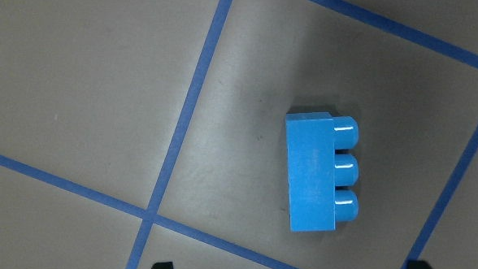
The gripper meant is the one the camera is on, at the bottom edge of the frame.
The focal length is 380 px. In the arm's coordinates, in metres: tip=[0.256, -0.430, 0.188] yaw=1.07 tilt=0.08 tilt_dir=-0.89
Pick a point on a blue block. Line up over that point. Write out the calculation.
Blue block: at (319, 204)
Spot straight below the gripper: (283, 157)
Gap right in the image ≈ 0.028 m
Gap up in the image ≈ -0.032 m
Image right, in the arm's axes = (cos(yaw), sin(yaw)) = (cos(1.07), sin(1.07)) = (0.480, 0.877)
Image up, in the arm's axes = (-sin(yaw), cos(yaw)) = (-0.877, 0.480)
Move = gap right · image right + gap up · image up = 0.028 · (0.480, 0.877) + (-0.032) · (-0.877, 0.480) = (0.042, 0.009) m
Target = tip + move = (0.256, -0.430) + (0.042, 0.009) = (0.298, -0.421) m
Distance to move = √(0.042² + 0.009²) = 0.043 m
Already lined up (within 0.02 m)? 0.043 ≥ 0.02, so no
